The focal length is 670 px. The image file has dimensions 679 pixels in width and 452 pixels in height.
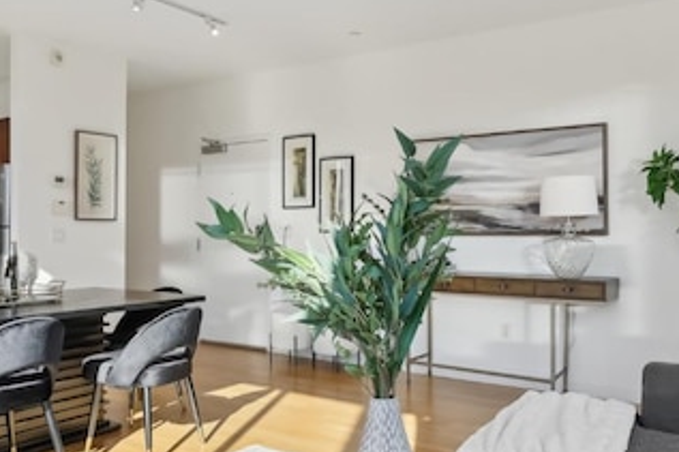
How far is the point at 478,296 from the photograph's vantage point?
4.86 meters

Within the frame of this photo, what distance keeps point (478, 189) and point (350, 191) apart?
118cm

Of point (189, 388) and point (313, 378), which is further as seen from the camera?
point (313, 378)

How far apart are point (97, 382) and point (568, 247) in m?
3.04

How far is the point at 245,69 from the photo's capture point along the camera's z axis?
646 centimetres

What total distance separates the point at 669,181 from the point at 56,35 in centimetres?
449

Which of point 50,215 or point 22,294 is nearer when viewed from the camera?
point 22,294

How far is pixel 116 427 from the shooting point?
12.6 feet

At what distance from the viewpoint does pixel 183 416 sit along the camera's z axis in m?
4.09

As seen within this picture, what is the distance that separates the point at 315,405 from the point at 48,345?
76.3 inches

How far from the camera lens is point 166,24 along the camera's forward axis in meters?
5.01

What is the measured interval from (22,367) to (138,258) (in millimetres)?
4796

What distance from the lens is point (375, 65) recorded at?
5.80 m

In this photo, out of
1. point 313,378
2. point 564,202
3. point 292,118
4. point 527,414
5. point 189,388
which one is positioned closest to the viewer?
point 527,414

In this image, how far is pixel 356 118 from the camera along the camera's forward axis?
19.3ft

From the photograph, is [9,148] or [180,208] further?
[180,208]

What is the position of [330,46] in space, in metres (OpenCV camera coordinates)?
(-0.07, -1.50, 5.62)

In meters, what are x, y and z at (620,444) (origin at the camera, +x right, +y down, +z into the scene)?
(0.85, 0.66, 2.03)

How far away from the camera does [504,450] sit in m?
1.99

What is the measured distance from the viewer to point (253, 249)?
1162 millimetres

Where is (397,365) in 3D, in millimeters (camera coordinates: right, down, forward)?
(99, 238, 1145)

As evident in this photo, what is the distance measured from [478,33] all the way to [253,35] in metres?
1.76

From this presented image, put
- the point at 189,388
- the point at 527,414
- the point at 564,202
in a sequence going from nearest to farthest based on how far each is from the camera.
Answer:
the point at 527,414 → the point at 189,388 → the point at 564,202
